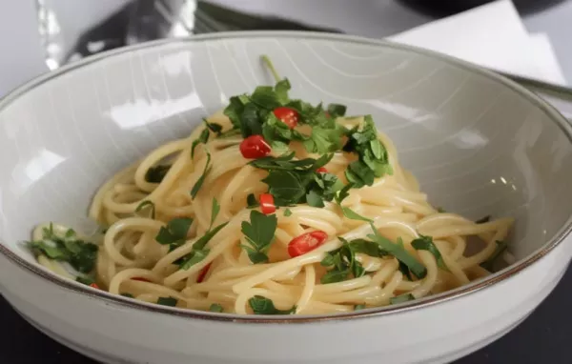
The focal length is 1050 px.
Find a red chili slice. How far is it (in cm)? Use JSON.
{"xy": [306, 243], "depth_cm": 34.6}
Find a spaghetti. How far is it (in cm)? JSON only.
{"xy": [271, 217], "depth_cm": 34.0}
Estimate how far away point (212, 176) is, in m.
0.378
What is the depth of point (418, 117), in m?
0.439
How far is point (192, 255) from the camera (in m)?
0.355
